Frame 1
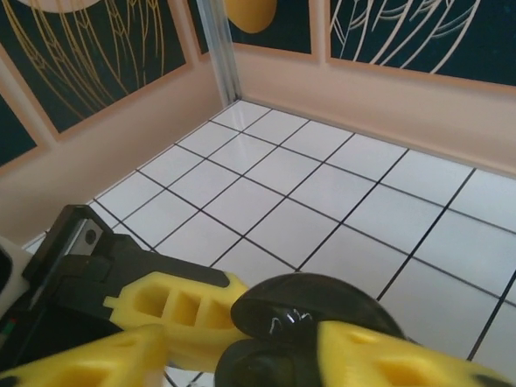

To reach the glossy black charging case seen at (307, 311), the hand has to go right.
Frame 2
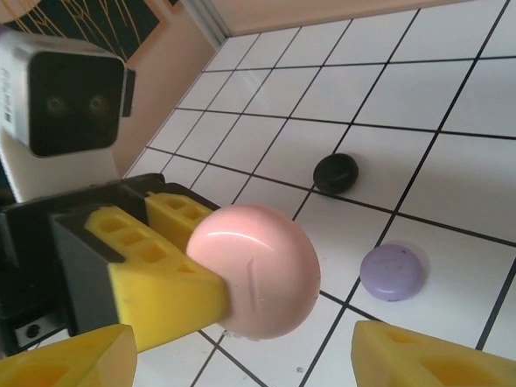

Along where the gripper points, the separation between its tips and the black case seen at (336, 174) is 28.1 cm.
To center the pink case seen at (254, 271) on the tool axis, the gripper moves 0.4 cm to the right and 0.6 cm up.
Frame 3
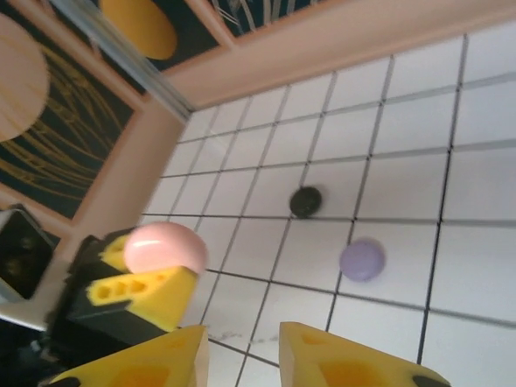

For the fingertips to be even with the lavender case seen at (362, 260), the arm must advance 26.2 cm.
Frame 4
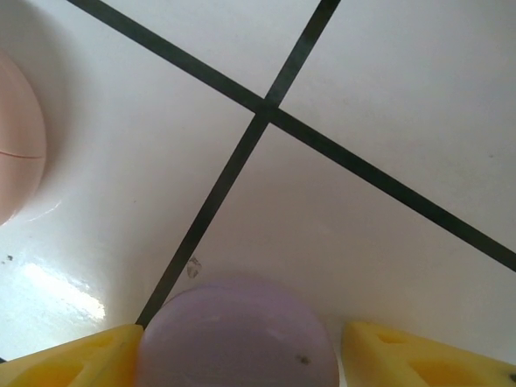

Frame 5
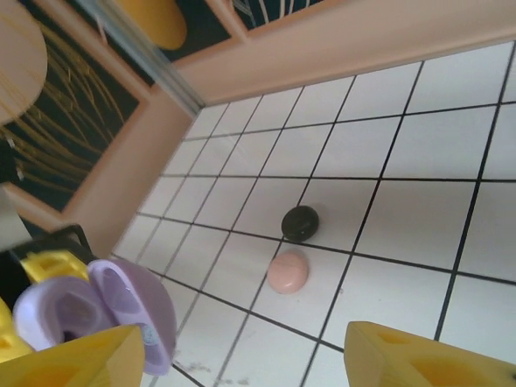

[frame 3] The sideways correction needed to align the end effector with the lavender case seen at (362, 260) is 14.2 cm to the right.
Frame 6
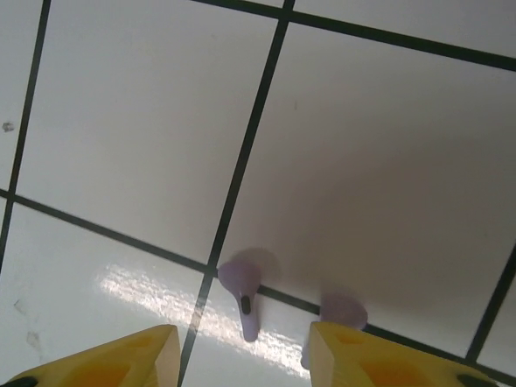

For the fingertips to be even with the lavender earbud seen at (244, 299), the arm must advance 2.9 cm.
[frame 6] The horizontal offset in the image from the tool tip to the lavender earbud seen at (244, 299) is 0.1 cm to the right.
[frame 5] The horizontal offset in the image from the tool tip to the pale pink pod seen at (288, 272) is 5.7 cm to the right.
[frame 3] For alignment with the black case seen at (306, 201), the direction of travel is right.
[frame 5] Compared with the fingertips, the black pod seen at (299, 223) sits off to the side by 7.5 cm to the right.
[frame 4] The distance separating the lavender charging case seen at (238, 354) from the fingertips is 1.9 cm.
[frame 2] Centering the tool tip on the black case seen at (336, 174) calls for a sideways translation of 10.5 cm to the right.
